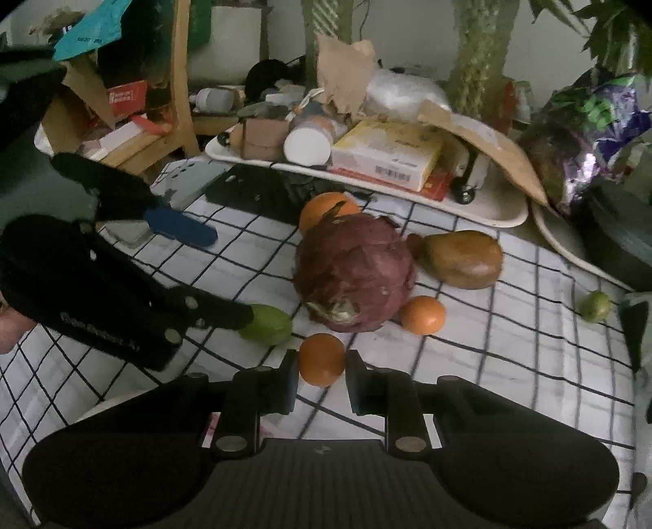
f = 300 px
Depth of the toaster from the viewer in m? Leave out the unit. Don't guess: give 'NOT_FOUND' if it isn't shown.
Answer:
NOT_FOUND
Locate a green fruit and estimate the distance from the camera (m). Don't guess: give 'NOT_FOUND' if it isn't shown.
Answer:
(267, 324), 0.193 m
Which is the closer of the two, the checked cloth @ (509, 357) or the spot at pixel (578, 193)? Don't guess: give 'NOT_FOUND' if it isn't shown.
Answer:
checked cloth @ (509, 357)
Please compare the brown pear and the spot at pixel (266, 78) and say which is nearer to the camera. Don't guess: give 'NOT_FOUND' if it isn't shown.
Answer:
brown pear
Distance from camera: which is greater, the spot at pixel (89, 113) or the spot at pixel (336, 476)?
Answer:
spot at pixel (89, 113)
